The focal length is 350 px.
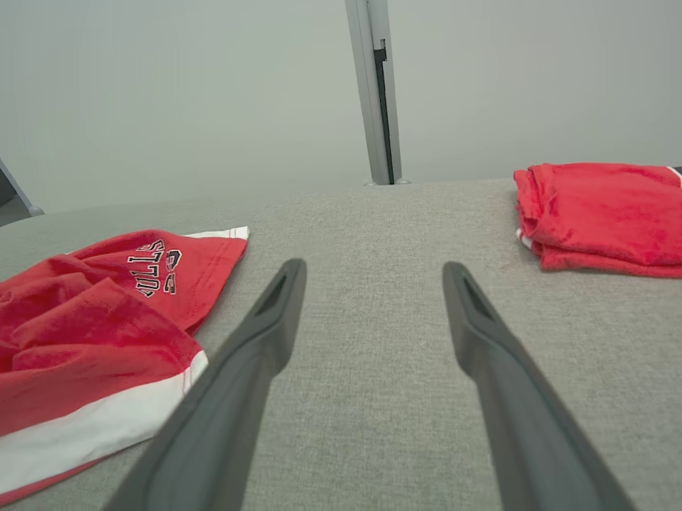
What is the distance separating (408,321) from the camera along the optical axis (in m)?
0.23

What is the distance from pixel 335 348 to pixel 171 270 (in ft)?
0.49

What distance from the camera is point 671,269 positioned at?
0.696ft

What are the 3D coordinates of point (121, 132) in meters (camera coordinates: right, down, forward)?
(-0.486, -0.275, 0.816)

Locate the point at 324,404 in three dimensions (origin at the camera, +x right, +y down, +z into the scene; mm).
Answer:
(-9, 81, 191)

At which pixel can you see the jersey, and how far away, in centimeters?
(665,219), 22.8 centimeters

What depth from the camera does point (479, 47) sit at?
558 millimetres

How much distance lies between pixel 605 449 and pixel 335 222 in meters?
0.28

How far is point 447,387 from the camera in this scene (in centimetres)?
18.3

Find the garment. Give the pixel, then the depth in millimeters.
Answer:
[60, 333], 214 millimeters

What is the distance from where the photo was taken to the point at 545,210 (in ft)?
0.78

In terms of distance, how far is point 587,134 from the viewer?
590 mm

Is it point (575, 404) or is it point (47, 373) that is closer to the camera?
point (575, 404)

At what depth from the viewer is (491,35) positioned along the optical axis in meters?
0.54

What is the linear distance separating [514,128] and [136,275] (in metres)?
0.64

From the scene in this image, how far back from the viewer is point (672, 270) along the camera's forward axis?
21.1 centimetres

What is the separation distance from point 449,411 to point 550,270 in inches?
5.30

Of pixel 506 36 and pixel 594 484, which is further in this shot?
pixel 506 36

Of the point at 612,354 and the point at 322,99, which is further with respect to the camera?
the point at 322,99
